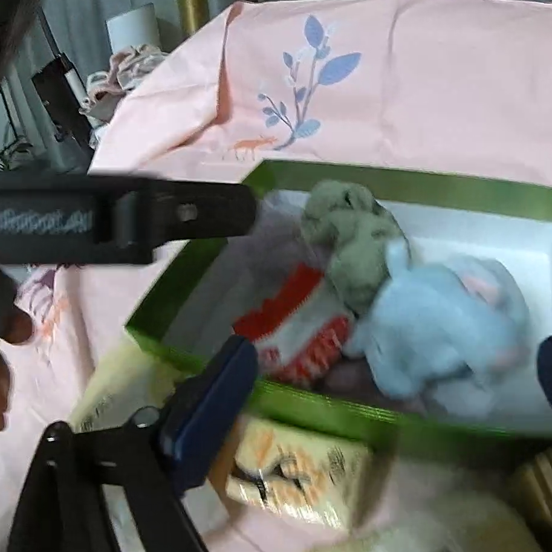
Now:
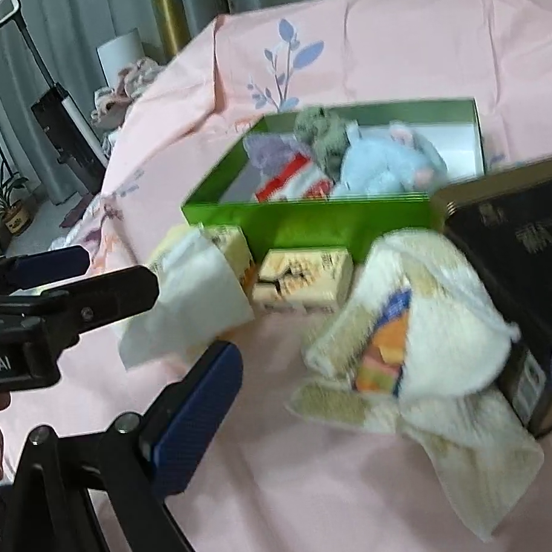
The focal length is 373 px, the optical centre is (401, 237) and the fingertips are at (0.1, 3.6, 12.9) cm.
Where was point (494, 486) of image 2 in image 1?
out of view
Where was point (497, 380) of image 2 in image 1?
out of view
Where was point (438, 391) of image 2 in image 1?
out of view
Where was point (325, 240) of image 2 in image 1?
[335, 426]
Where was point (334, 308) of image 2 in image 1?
[343, 533]
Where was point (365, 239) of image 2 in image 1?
[397, 433]
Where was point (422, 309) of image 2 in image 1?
out of view
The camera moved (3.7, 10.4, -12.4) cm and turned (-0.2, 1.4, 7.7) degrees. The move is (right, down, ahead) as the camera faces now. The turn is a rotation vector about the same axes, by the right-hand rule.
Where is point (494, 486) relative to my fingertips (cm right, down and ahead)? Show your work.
Match in image 1: out of view, so can't triangulate
Depth by eye ≈ 15.9 cm
Right of the camera ≈ 4.9 cm
Down from the camera ≈ 13.1 cm
From the fingertips = (right, down, depth) - fingertips = (4.9, 13.1, 15.9) - (0.1, 3.6, 12.9) = (4.8, 9.5, 3.0) cm
Would the fingertips close on that exact spot? no
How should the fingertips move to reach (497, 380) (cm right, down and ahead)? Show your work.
Match in image 1: out of view, so can't triangulate
Depth by eye ≈ 20.0 cm
Right of the camera ≈ 5.6 cm
Down from the camera ≈ 8.3 cm
From the fingertips = (right, down, depth) - fingertips = (5.6, 8.3, 20.0) - (0.1, 3.6, 12.9) = (5.5, 4.7, 7.1) cm
Would the fingertips close on that exact spot? no
